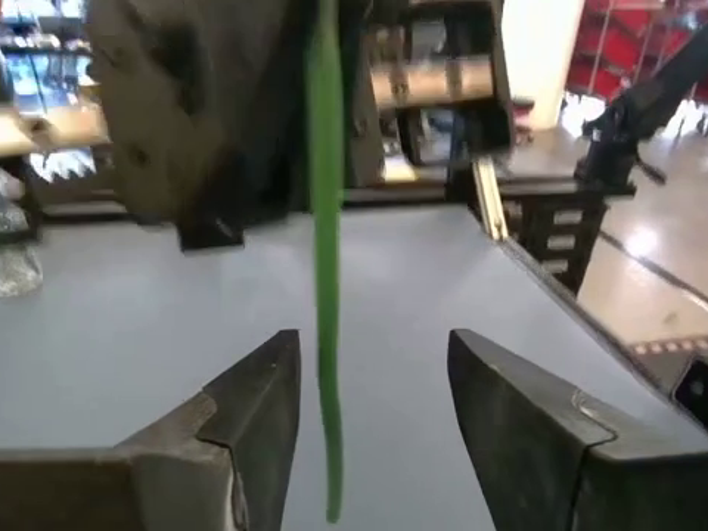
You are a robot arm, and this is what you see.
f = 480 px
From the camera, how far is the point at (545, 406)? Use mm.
Close to 70 mm.

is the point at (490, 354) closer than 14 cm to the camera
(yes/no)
yes

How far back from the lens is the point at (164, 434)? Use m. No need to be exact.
I'd say 0.06 m.

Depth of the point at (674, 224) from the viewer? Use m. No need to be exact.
It's about 3.04 m away.

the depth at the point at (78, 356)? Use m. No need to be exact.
The point at (78, 356) sits about 0.38 m away.

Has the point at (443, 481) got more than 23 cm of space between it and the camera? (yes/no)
yes

